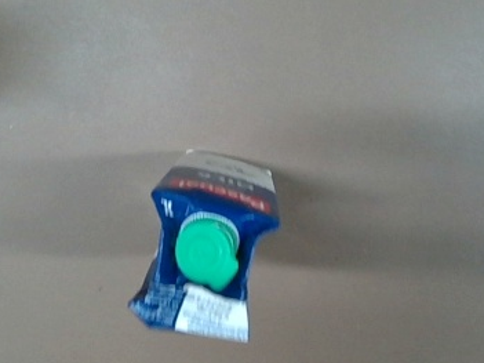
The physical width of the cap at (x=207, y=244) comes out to 0.03 meters.
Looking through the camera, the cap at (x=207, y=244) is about 0.27 meters away.
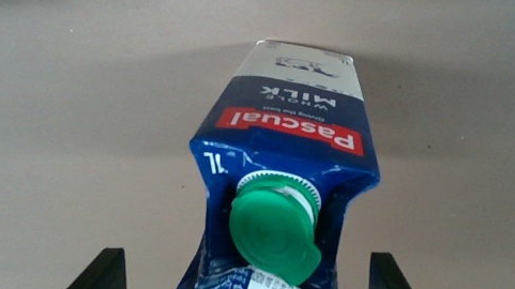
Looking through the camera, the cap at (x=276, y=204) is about 0.14 meters away.
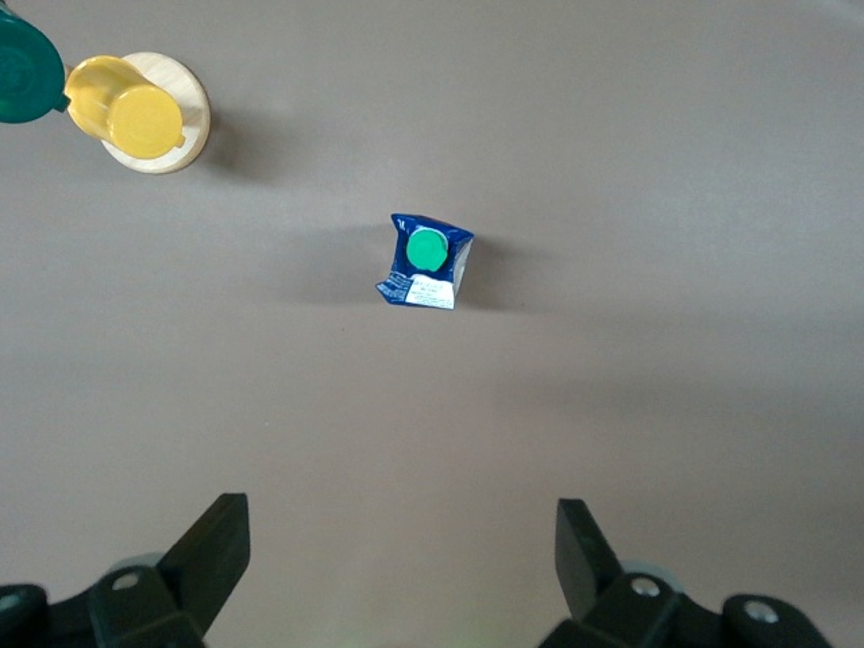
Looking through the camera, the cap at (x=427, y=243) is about 0.41 meters away.
